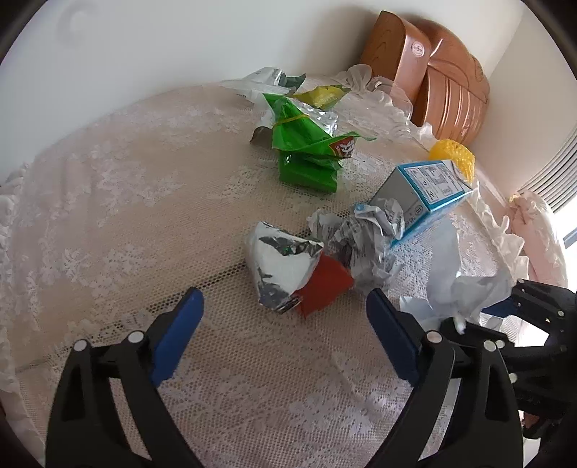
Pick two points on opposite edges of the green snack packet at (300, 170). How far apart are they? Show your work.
Physical size ≈ 4.8 cm
Endpoints: (278, 168), (337, 175)
Size in pixels = √((337 − 278)² + (175 − 168)²) = 59 px
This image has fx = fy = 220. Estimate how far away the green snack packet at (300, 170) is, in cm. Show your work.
Depth = focal length × physical size / size in pixels = 220 × 4.8 / 59 = 17.9 cm
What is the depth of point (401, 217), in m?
0.127
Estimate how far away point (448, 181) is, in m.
0.143
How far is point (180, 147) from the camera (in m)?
0.187
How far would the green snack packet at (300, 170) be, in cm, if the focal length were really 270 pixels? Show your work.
Depth = focal length × physical size / size in pixels = 270 × 4.8 / 59 = 22.0 cm
